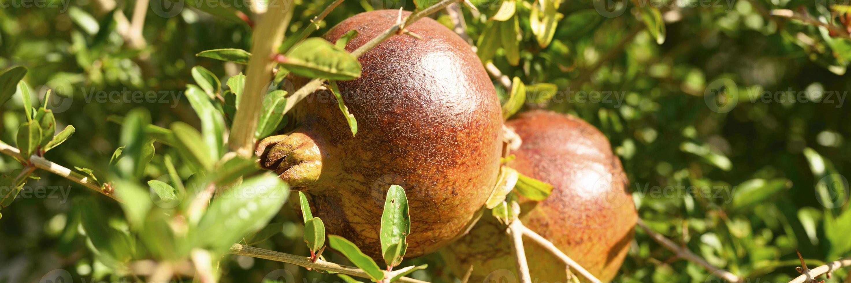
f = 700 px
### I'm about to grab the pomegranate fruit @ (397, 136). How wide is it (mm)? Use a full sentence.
The pomegranate fruit @ (397, 136) has a width of 91 millimeters.

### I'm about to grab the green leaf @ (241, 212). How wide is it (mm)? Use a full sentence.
The green leaf @ (241, 212) has a width of 14 millimeters.

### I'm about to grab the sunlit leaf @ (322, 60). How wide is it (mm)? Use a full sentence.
The sunlit leaf @ (322, 60) has a width of 12 millimeters.

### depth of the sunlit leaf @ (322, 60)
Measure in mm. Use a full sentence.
Relative to the camera, the sunlit leaf @ (322, 60) sits at a depth of 219 millimeters.

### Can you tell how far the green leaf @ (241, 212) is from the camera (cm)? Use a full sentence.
From where the picture was taken, the green leaf @ (241, 212) is about 20.0 centimeters away.

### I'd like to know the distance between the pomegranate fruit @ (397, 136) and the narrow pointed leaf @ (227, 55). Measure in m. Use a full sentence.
As the crow flies, the pomegranate fruit @ (397, 136) to the narrow pointed leaf @ (227, 55) is 0.073 meters.

